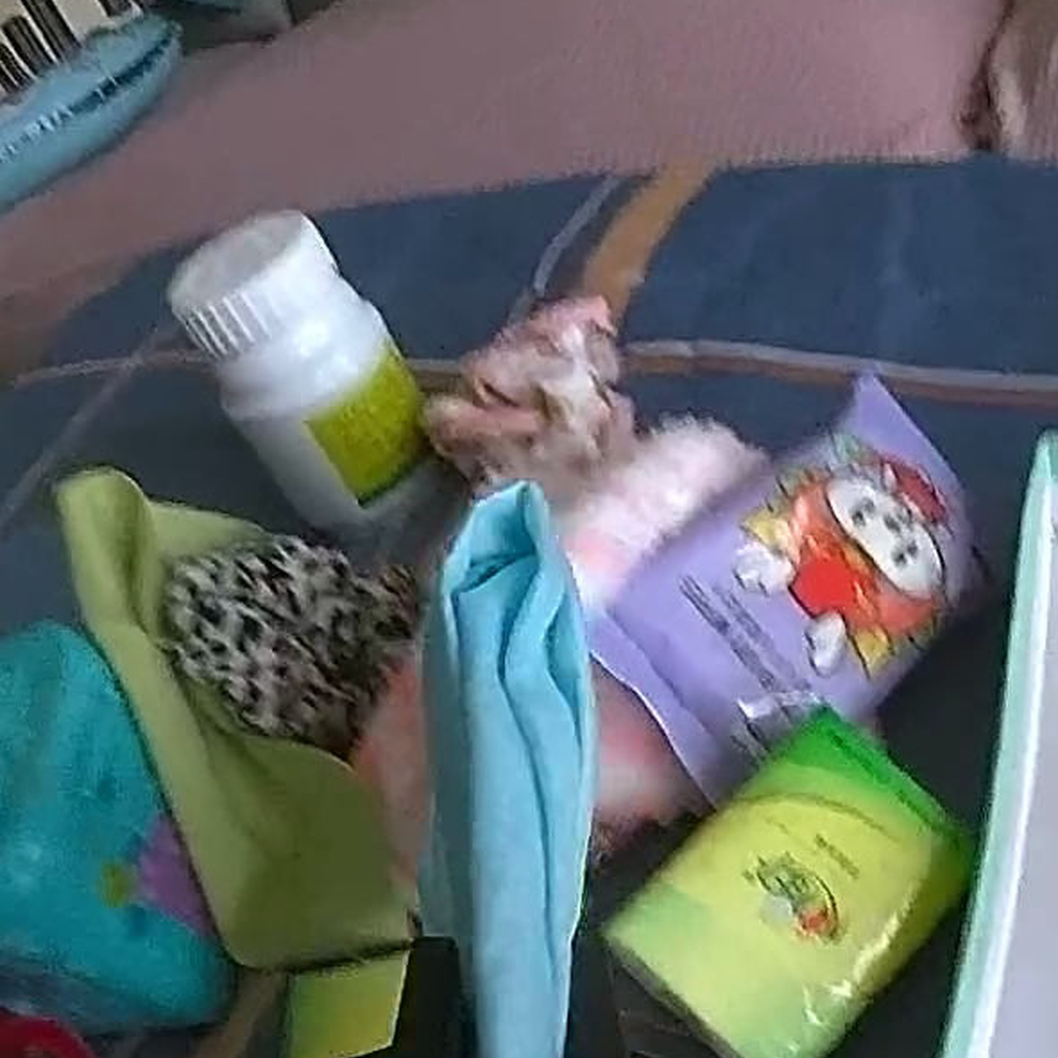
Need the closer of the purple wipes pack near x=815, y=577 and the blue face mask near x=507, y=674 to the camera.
The blue face mask.
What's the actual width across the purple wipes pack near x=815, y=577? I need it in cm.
5.5 cm.
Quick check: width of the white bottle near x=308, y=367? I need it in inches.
2.2 in.
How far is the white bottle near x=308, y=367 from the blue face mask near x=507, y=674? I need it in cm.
22.0 cm.
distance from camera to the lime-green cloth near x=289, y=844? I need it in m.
0.253 m.
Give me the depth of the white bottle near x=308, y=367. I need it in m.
0.315 m.
